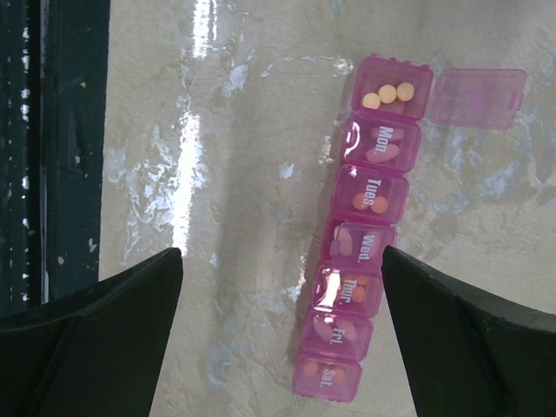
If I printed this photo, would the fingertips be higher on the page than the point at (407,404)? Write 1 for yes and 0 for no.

1

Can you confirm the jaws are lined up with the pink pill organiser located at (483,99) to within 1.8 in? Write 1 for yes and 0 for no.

0

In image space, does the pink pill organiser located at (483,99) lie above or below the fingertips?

above

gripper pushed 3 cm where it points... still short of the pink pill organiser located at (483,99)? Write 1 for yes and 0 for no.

1

